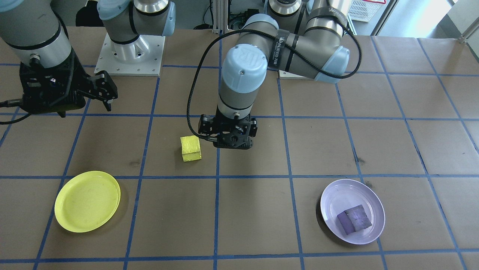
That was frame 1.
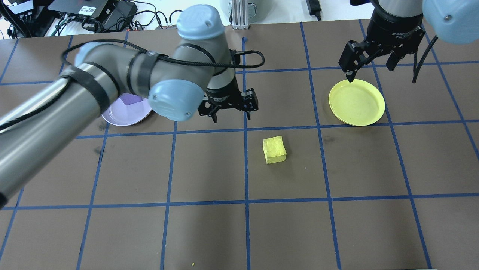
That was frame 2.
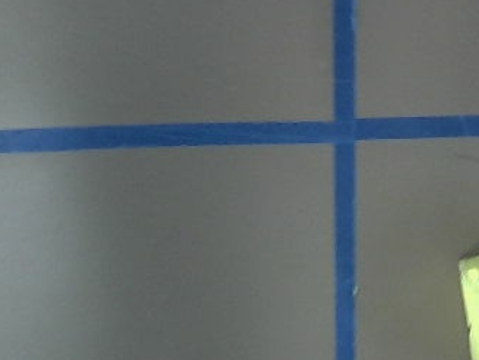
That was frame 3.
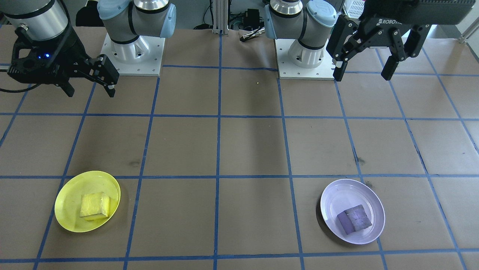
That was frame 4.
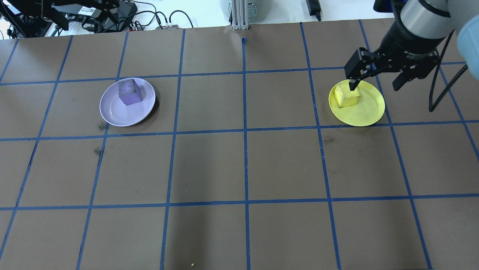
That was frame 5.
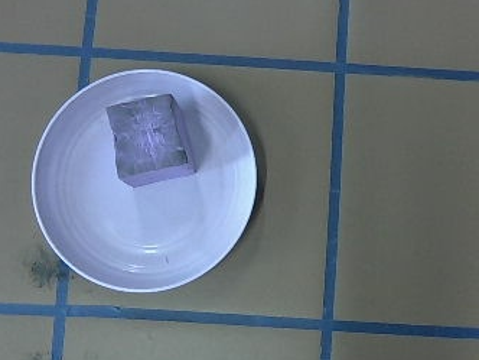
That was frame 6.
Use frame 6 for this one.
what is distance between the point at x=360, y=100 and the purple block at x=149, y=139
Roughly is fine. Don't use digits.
eight inches
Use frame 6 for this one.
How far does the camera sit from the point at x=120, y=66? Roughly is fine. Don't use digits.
twenty-six inches
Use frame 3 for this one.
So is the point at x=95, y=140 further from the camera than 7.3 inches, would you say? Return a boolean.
true
